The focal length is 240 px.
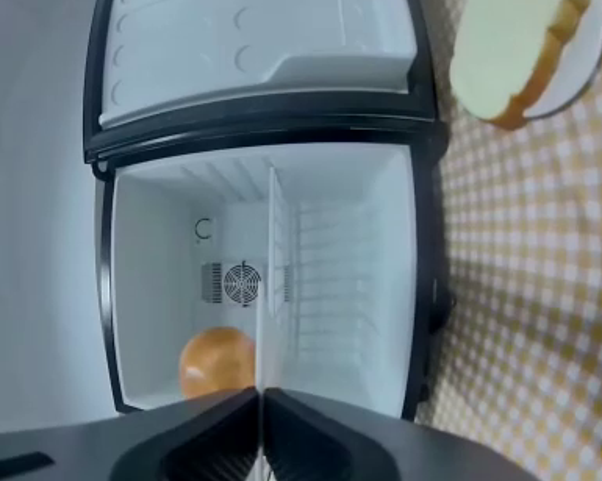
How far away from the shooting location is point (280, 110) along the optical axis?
0.234 metres

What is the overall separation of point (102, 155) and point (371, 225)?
45.0 centimetres

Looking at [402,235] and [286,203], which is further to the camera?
[286,203]

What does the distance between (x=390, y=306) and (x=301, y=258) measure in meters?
0.218

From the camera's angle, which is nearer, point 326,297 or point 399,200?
point 399,200

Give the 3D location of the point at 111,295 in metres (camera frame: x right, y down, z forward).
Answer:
(-0.277, 0.077, 0.274)

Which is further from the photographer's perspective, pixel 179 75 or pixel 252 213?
pixel 252 213

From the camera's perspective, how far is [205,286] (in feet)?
1.574

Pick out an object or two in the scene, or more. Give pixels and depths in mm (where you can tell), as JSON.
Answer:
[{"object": "orange bun", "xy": [218, 359], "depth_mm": 122}, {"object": "open fridge", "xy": [263, 263]}, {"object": "bread slice", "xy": [513, 19]}]

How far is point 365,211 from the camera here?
0.478 meters

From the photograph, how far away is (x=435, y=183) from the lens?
1.008ft

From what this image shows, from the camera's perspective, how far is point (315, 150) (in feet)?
0.940

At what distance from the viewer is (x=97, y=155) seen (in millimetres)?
247

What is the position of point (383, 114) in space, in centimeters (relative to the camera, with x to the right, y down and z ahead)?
(8.9, -13.3, 23.6)

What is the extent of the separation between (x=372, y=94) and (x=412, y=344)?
28.7 cm

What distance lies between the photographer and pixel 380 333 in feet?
1.163

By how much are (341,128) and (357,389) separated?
41.5 cm

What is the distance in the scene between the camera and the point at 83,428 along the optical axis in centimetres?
3.8
